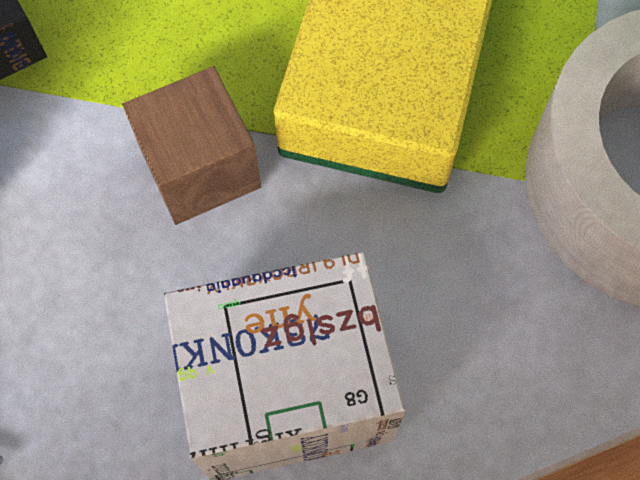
[request] what depth is the cube at x=194, y=144 at
[cm] Leave out the unit.
[reply] 34.8
[request] what depth is the spot at pixel x=176, y=401 at
[cm] Leave out the unit.
[reply] 35.2
[request] what depth is the box at x=283, y=367 at
[cm] Leave out the unit.
[reply] 29.5
[request] what depth is the spot at pixel x=632, y=466 at
[cm] Leave out the unit.
[reply] 126.7
